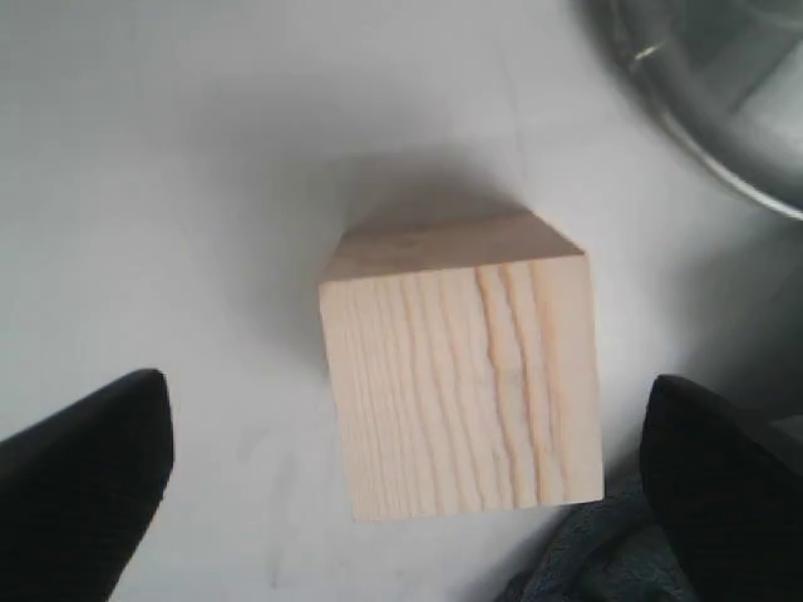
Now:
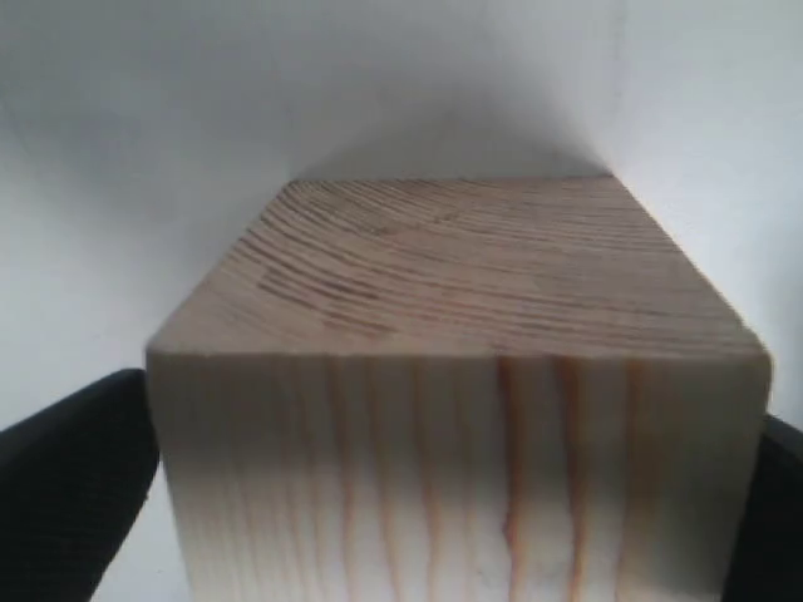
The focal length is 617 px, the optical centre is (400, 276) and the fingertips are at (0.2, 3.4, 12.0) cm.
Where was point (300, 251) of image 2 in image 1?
[369, 253]
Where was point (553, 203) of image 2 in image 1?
[498, 222]
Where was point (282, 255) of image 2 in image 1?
[361, 255]
